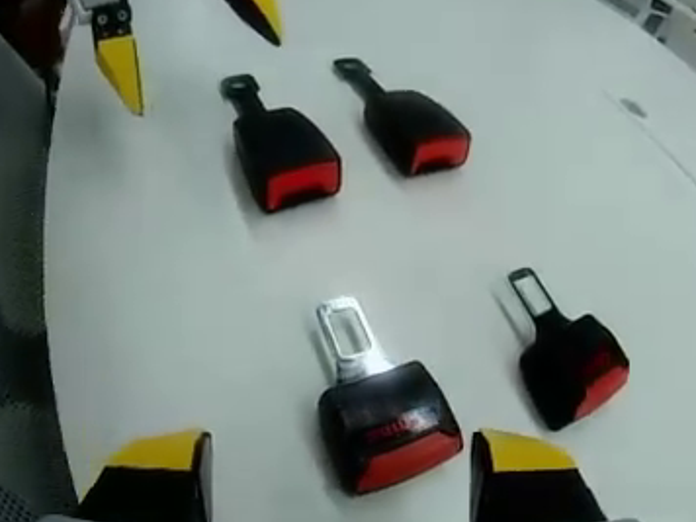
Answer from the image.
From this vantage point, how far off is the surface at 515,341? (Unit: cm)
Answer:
21.0cm
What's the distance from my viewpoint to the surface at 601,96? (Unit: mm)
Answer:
419mm
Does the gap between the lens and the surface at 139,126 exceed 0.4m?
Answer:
no
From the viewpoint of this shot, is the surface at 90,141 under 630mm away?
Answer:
yes
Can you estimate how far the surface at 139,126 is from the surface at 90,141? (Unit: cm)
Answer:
4.1cm
